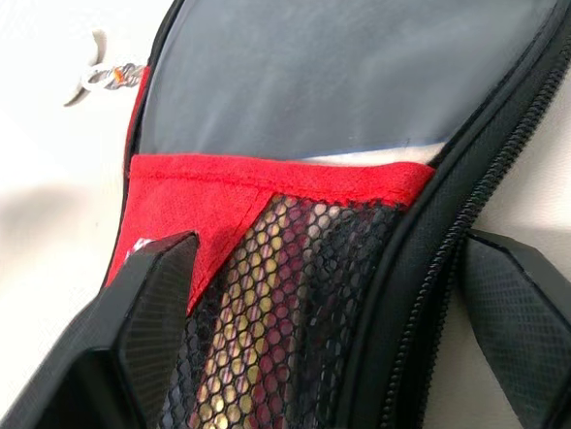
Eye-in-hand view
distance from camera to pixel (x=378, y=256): 8.6 cm.
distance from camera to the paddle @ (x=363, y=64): 11.7 cm.
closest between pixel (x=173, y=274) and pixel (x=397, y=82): Pixel (x=173, y=274).
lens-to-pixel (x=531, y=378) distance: 6.9 cm.
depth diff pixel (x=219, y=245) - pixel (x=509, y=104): 2.7 cm.
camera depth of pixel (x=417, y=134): 9.9 cm.
